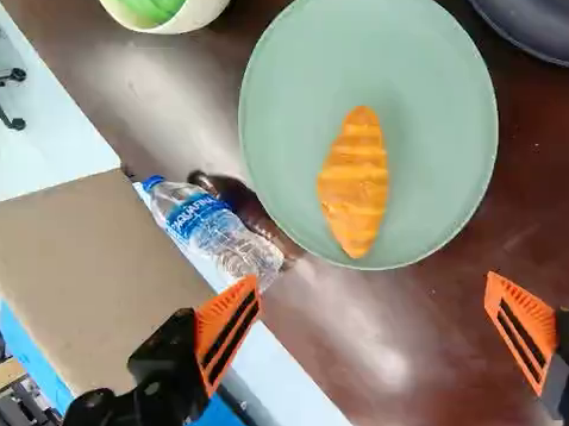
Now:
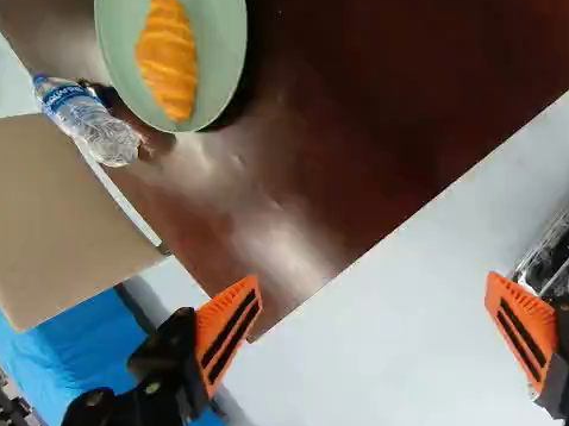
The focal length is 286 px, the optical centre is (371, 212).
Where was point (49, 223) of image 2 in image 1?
[134, 308]
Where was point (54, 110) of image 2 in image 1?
[186, 234]
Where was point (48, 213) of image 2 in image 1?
[131, 296]
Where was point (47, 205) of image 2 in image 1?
[129, 286]
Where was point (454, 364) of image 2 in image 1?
hidden
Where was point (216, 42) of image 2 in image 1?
[424, 171]
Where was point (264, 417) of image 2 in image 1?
out of view
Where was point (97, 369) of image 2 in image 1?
hidden
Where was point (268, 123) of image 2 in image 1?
[484, 268]
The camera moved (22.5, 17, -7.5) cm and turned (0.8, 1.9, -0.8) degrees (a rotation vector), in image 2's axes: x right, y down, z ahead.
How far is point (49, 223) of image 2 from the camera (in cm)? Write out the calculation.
Match in image 1: (134, 308)
Lens distortion: too large to triangulate
Depth by eye ≈ 62.5 cm
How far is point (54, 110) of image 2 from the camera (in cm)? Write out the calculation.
Match in image 1: (186, 234)
Lens distortion: too large to triangulate
Depth by eye ≈ 39.0 cm
